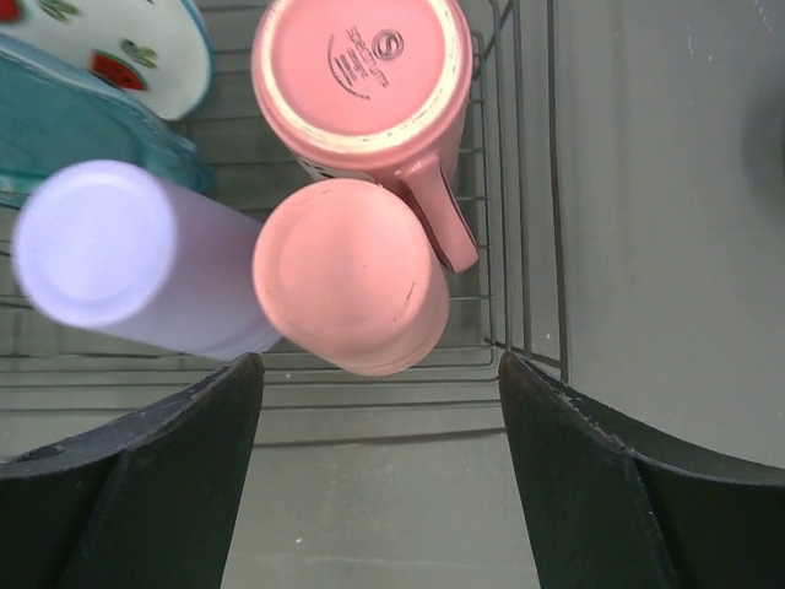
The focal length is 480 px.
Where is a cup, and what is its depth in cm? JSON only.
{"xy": [350, 281], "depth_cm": 15.9}
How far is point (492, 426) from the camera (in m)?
0.30
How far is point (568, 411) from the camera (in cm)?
9.7
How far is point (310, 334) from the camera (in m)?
0.16
